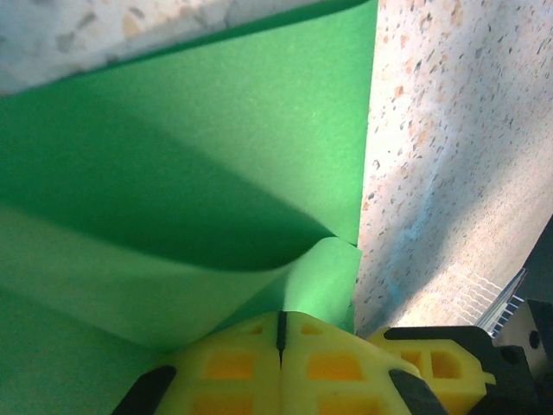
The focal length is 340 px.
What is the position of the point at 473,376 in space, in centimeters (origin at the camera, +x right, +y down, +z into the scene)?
(6.9, 5.9, 11.6)

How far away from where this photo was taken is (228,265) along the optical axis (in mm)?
70

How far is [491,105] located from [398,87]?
73 mm

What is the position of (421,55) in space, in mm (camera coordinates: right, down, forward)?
(37, -39, 85)

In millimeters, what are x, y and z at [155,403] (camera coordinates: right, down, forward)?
(-19, 31, 53)

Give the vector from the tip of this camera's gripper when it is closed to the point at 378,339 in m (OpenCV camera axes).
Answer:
(0.041, 0.021, 0.046)

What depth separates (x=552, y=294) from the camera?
0.568 m

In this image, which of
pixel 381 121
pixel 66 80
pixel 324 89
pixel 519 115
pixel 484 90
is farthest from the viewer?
pixel 519 115

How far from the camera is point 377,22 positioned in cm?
6.5

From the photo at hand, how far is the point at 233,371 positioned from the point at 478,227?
0.194 m

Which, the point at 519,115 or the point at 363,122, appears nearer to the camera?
the point at 363,122

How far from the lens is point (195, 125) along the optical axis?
51 millimetres

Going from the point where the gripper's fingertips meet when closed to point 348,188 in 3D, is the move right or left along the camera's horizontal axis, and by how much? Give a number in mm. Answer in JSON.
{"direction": "right", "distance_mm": 17}

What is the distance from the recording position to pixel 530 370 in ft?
0.398

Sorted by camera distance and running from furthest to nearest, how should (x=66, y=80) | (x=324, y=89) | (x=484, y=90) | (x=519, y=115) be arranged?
(x=519, y=115) > (x=484, y=90) > (x=324, y=89) > (x=66, y=80)

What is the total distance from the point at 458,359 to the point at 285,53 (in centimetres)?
12.3

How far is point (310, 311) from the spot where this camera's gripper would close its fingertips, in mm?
12

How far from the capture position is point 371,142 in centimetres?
8.7

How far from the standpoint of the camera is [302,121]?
0.209 ft

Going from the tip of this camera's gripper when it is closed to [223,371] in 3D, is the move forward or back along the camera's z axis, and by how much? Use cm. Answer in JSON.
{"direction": "back", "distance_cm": 2.2}

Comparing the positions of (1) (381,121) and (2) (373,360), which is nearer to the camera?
(2) (373,360)

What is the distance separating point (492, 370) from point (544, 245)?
57.6 centimetres

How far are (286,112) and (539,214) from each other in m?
0.443

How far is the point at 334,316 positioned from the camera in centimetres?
11.3

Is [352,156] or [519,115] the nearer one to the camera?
[352,156]

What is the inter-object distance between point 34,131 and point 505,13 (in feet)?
0.433

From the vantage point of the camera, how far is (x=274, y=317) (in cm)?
8.5
